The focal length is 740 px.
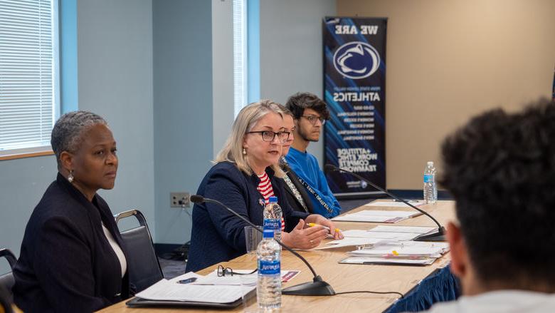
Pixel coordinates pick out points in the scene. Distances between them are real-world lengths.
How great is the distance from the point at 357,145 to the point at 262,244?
786cm

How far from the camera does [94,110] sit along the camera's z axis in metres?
5.32

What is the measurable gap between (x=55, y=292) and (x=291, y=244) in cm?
102

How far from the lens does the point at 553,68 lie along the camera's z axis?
385 inches

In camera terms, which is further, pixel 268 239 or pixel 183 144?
pixel 183 144

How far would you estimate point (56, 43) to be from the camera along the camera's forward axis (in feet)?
16.7

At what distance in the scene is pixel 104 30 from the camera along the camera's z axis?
5.47 meters

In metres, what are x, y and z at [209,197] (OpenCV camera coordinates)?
(-0.30, 0.18, 3.28)

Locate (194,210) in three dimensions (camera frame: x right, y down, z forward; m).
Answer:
(-0.37, 0.24, 3.35)

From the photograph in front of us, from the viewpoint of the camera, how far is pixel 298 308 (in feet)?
7.24

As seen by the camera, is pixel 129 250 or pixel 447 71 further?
pixel 447 71

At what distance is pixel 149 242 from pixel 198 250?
0.80 ft

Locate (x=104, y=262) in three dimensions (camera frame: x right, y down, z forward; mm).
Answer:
(-603, 368, 2598)

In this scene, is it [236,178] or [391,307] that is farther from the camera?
[236,178]

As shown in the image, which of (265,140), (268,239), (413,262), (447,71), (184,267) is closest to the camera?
(268,239)

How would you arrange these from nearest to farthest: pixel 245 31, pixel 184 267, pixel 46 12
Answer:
1. pixel 46 12
2. pixel 184 267
3. pixel 245 31

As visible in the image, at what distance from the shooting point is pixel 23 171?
14.9 ft

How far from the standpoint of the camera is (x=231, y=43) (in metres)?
6.82

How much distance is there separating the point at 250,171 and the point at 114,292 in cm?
103

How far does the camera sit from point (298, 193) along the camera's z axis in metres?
4.27

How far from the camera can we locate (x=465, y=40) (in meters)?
10.0

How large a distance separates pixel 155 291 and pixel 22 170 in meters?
2.50

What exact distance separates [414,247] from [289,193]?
1197mm
